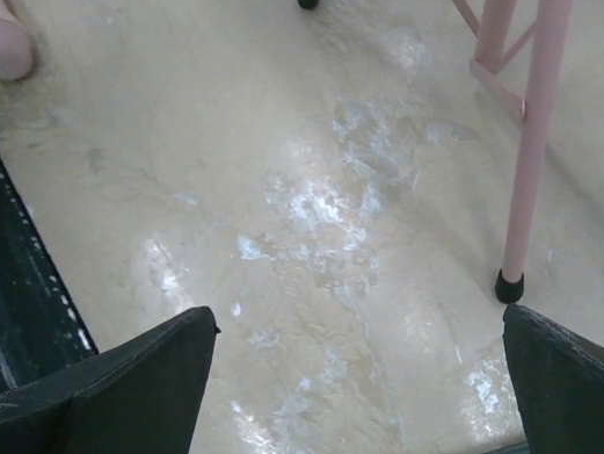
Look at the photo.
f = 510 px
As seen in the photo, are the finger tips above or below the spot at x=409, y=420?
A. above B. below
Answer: A. above
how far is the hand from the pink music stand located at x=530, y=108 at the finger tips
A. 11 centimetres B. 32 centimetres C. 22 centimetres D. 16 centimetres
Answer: D. 16 centimetres
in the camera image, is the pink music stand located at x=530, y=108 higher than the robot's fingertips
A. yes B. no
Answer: A. yes
